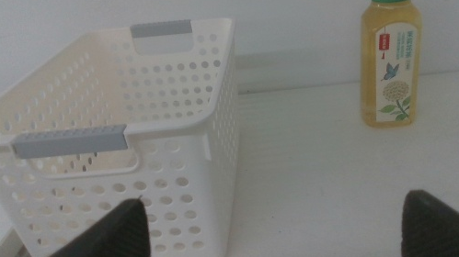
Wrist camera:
**Would lining up on the white perforated dustbin mean heading right?**
nope

**Would lining up on the yellow tea bottle mean heading right?**
yep

**Estimate how much forward motion is left before the fingertips come level with the yellow tea bottle.**
around 341 millimeters

**What is the forward (approach-axis) distance from the jaw tips to the white perforated dustbin?**
around 150 millimeters

